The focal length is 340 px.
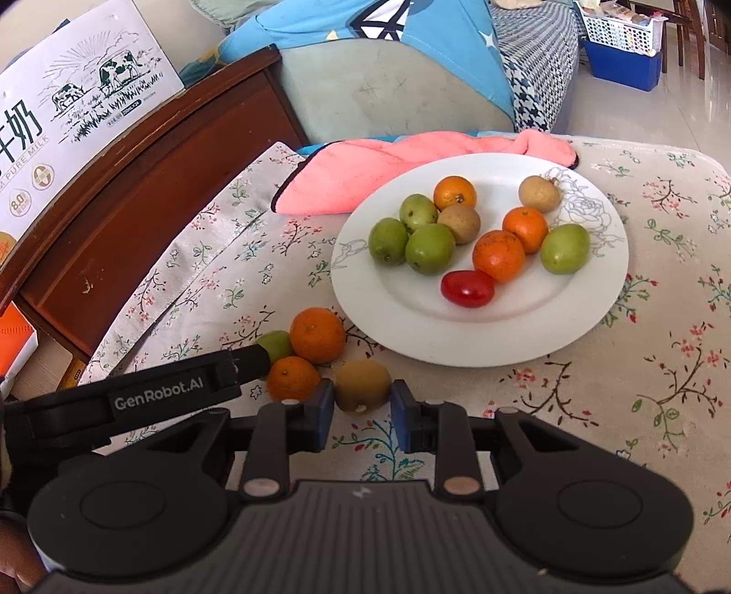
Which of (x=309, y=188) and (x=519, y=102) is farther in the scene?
(x=519, y=102)

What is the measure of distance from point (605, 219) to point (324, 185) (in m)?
0.24

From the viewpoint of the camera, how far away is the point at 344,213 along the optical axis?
0.30 metres

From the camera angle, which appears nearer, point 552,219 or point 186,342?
point 552,219

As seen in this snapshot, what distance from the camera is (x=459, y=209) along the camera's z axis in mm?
207

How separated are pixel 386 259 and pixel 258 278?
0.13m

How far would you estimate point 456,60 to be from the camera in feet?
0.93

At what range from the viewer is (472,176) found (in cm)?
25.7

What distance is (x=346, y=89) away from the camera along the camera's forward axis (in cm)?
38.7

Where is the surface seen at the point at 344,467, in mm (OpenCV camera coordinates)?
(-8, 80, 159)

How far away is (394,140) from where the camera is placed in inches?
15.87

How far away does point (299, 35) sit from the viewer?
0.34 m

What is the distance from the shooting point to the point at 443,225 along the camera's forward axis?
0.658 ft

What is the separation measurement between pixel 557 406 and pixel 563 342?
0.03 metres

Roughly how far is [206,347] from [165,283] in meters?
0.13

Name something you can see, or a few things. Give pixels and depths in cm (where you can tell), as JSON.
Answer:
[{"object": "table", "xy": [663, 366]}, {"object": "white plate", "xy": [590, 315], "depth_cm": 14.4}, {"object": "pink cloth", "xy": [411, 165], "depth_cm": 28.7}, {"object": "brown fruit", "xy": [363, 386], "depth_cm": 13.5}, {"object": "green fruit", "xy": [275, 345]}]

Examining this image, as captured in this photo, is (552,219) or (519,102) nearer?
(552,219)

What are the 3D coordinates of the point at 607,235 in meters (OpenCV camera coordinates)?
(0.154, -0.045, 0.168)
